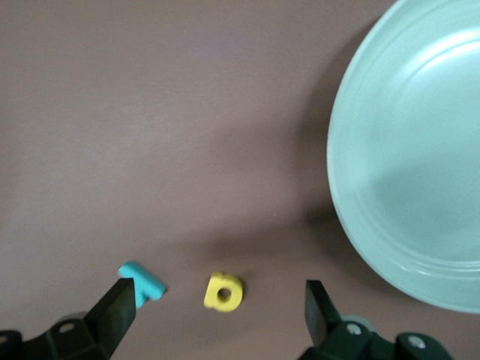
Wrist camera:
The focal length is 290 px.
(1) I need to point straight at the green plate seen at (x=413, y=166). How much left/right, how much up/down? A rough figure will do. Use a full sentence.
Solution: You point straight at the green plate seen at (x=413, y=166) after moving 12 cm to the right and 7 cm up.
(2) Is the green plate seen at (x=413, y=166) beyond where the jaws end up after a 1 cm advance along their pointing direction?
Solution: yes
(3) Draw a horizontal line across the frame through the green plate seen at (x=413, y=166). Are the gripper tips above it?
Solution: No.
